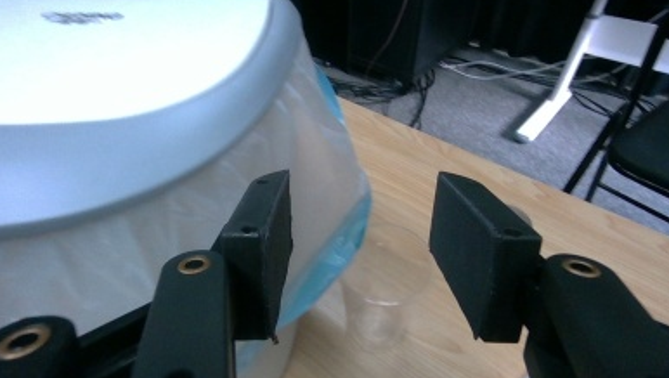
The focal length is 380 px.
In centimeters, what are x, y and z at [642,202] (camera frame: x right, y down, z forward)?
(97.1, 4.0, 120.6)

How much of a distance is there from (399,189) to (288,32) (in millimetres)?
307

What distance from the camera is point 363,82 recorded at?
178.8 centimetres

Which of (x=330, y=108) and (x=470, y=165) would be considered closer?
(x=330, y=108)

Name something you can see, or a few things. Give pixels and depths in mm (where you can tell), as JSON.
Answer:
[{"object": "appliance", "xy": [122, 134], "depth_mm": 111}, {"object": "clear plastic cup", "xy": [383, 297]}]

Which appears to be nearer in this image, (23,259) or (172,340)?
(172,340)

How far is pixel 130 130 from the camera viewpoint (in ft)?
0.368

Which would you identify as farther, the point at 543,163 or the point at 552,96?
the point at 552,96

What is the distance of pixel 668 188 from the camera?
73.4cm

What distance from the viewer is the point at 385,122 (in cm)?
56.2

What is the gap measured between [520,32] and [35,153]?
2251 millimetres

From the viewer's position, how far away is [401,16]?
4.928 ft

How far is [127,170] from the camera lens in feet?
0.344

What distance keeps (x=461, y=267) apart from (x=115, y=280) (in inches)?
3.89

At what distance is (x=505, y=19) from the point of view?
1.948 meters

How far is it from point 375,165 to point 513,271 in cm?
41.8

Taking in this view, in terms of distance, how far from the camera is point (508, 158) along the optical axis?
1448 mm

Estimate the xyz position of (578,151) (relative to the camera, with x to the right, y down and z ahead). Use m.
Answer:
(0.942, -0.145, 1.472)
